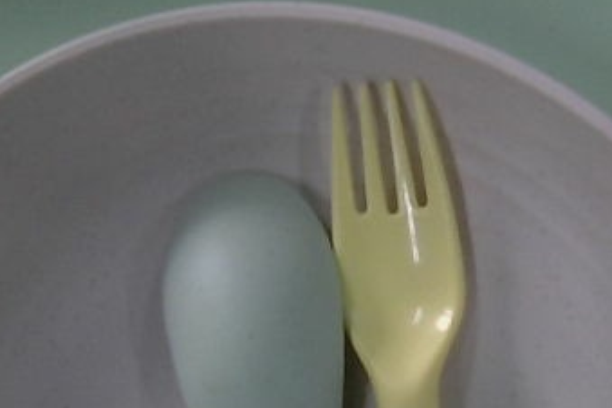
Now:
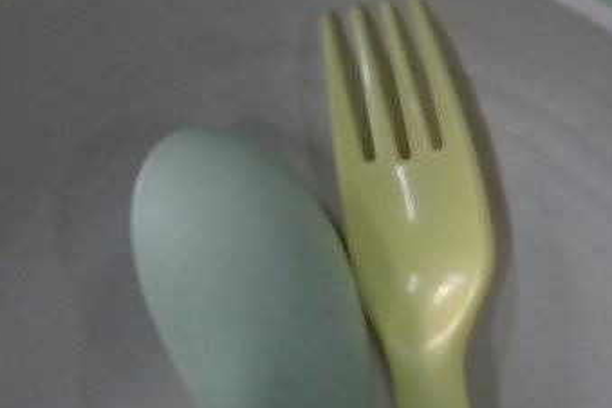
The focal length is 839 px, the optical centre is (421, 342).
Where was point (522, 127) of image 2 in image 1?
[485, 173]
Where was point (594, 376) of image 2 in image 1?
[552, 386]
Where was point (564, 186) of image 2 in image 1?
[522, 223]
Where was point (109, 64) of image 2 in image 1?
[133, 123]
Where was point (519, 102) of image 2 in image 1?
[482, 152]
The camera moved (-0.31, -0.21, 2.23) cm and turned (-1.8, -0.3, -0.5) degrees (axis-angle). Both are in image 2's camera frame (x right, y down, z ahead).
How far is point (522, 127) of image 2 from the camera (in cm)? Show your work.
Same point in image 1: (485, 173)
Lens distortion: small
Without the rotation = (485, 173) rotated by (1.8, 0.3, 0.5) degrees = (491, 146)
Shift in x = 491 − 522 = -31 px
Pixels from centre = 491 − 421 = 70 px
Depth = (focal length × move right − pixels from centre × move ahead) ÷ shift = (839 × (-0.31) − 70 × 2.23) ÷ (-31) = (-260.09 − 156.1) ÷ (-31) = -416.19 ÷ (-31) = 13.4 cm
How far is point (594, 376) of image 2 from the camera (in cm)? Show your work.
Same point in image 1: (552, 386)
Lens distortion: small
Without the rotation = (552, 386) rotated by (1.8, 0.3, 0.5) degrees = (556, 361)
Shift in x = 556 − 594 = -38 px
Pixels from centre = 556 − 421 = 135 px
Depth = (focal length × move right − pixels from centre × move ahead) ÷ shift = (839 × (-0.31) − 135 × 2.23) ÷ (-38) = (-260.09 − 301.05) ÷ (-38) = -561.14 ÷ (-38) = 14.8 cm
